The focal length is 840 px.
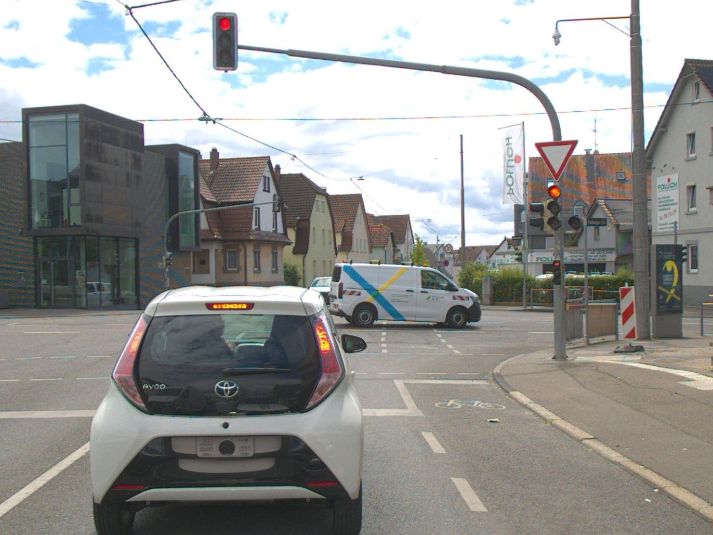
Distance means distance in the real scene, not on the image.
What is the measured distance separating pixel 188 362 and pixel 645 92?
2123cm

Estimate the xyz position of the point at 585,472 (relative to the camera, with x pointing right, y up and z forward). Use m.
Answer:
(1.89, -1.61, 6.91)

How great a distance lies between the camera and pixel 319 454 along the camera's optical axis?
4740 millimetres

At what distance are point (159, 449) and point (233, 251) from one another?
191ft

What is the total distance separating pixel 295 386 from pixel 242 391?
319 millimetres

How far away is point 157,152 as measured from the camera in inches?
2039

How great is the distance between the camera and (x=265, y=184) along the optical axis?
65540 mm

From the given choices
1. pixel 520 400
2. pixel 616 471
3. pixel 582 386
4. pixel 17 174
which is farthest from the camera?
pixel 17 174

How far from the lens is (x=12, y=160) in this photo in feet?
143

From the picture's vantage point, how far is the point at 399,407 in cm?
1021

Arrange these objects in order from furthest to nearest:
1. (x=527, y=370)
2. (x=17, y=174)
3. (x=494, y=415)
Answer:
1. (x=17, y=174)
2. (x=527, y=370)
3. (x=494, y=415)

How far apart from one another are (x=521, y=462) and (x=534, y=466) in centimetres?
15

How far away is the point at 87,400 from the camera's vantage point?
11.0 m

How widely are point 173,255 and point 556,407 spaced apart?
143 feet

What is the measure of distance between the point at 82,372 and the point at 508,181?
43124 millimetres

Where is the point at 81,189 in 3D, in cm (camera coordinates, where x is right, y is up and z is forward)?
(-1367, 370, 4173)

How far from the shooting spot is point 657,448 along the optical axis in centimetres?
771

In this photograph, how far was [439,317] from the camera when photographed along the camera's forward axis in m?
27.3

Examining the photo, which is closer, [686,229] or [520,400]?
[520,400]

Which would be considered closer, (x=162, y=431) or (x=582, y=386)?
(x=162, y=431)

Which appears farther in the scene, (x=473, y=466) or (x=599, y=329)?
(x=599, y=329)

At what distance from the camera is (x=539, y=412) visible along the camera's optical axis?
1017cm

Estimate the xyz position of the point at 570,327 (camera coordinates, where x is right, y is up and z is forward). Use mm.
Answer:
(4983, -1343, 19544)
